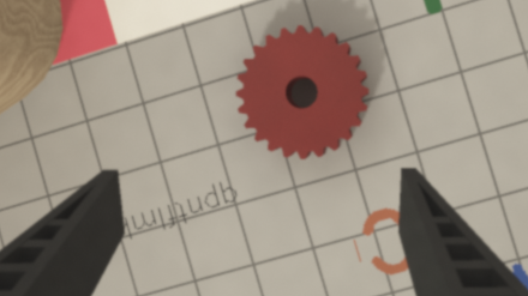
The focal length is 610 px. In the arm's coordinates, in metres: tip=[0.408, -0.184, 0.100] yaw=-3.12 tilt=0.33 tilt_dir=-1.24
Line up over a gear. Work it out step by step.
Gear: at (279, 83)
Spot straight below the gripper: (307, 162)
Error right in the image ≈ -0.007 m
Error up in the image ≈ 0.029 m
Image right, in the arm's axes = (cos(yaw), sin(yaw)) = (cos(-3.12), sin(-3.12)) = (-1.000, -0.022)
Image up, in the arm's axes = (-sin(yaw), cos(yaw)) = (0.022, -1.000)
Move = error right × image right + error up × image up = -0.007 × (-1.000, -0.022) + 0.029 × (0.022, -1.000) = (0.008, -0.029) m
Target = tip + move = (0.408, -0.184) + (0.008, -0.029) = (0.416, -0.213) m
Distance to move = √(0.008² + (-0.029)²) = 0.030 m
Already lined up (within 0.02 m)? 0.030 ≥ 0.02, so no
